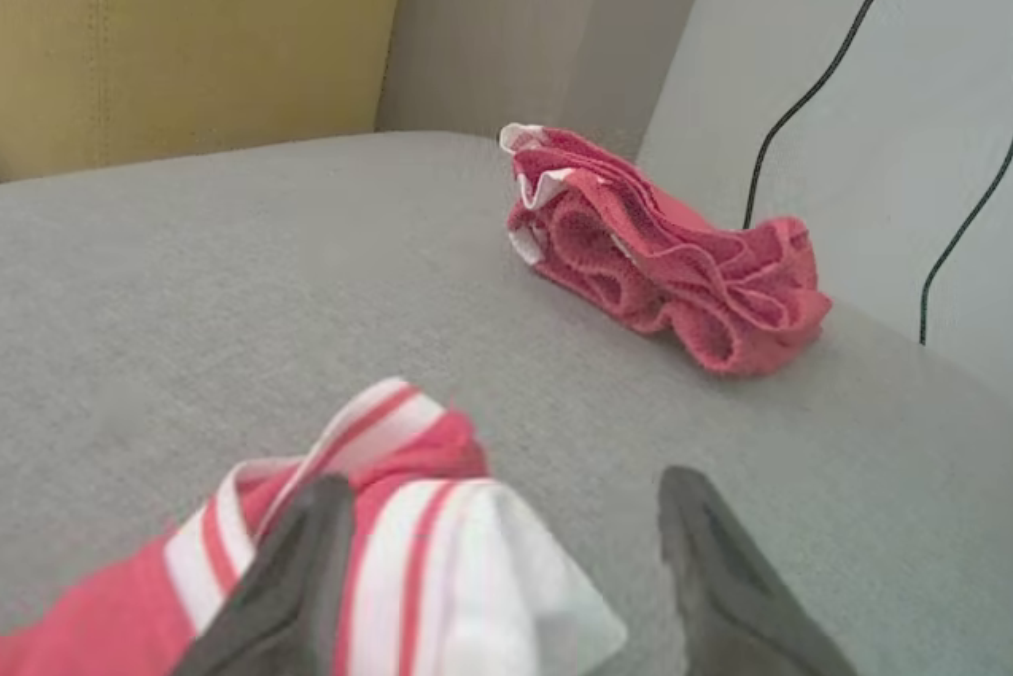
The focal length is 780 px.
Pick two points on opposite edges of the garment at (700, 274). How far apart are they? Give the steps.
Real size: about 15.2 cm
Endpoints: (515, 203), (821, 320)
Size in pixels = sqrt((821 - 515)^2 + (320 - 203)^2) = 328 px
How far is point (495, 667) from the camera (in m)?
0.130
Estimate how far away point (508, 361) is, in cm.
30.5
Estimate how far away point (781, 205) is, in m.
0.810
